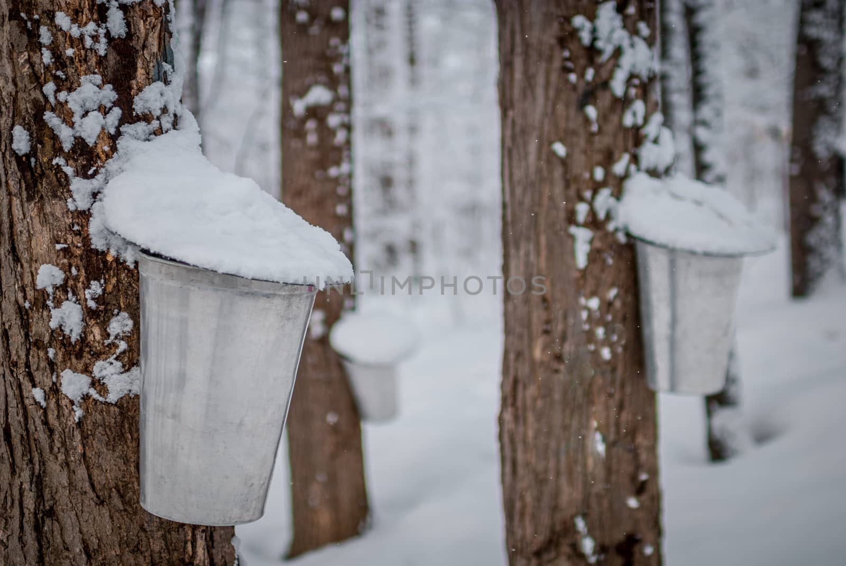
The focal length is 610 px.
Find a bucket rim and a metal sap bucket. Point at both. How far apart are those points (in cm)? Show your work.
Bucket rim: at (225, 277), depth ≈ 68.8 cm
Metal sap bucket: at (215, 389), depth ≈ 71.5 cm
Offset across the image ≈ 13.3 cm
Depth offset = 71.5 − 68.8 = 2.7 cm
Distance = √(offset across the image² + depth offset²) = √(13.3² + 2.7²) = 13.6 cm
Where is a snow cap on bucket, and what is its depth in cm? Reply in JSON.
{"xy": [211, 216], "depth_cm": 68.1}
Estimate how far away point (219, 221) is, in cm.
67.8
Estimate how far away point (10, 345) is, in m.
0.76
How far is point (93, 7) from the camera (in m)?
0.73
